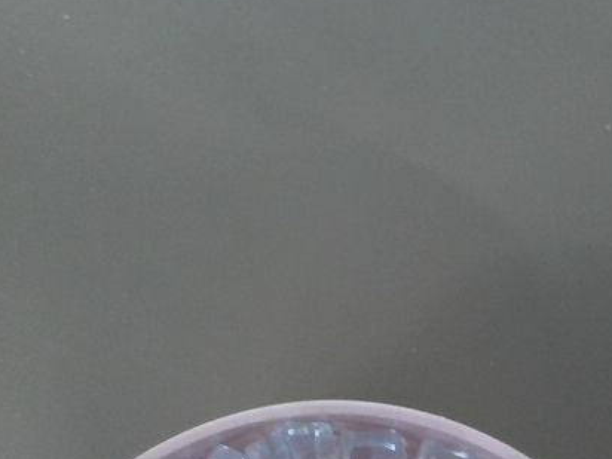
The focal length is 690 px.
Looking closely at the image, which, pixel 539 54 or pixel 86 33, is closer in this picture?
pixel 539 54

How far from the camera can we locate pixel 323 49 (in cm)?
30.3

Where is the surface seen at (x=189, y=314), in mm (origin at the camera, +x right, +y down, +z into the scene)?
(-48, 35, 294)

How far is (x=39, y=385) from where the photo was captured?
29.8cm

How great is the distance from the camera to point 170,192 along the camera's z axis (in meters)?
0.30

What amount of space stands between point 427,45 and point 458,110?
32 mm

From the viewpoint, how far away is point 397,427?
20.7 centimetres

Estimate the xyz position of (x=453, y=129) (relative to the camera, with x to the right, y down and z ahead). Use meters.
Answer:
(0.063, -0.042, 0.290)

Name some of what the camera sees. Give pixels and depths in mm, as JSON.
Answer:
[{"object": "pink bowl", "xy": [327, 410], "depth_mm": 183}]

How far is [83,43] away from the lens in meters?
0.32

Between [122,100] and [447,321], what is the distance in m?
0.17

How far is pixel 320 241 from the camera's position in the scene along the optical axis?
11.46 inches

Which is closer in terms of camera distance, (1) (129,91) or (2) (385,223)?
(2) (385,223)

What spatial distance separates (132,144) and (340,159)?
0.296ft

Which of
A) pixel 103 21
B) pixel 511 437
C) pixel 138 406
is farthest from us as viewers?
pixel 103 21

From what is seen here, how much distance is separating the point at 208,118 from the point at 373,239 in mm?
89

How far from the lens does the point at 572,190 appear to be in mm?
280

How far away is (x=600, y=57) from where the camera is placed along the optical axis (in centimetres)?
28.7
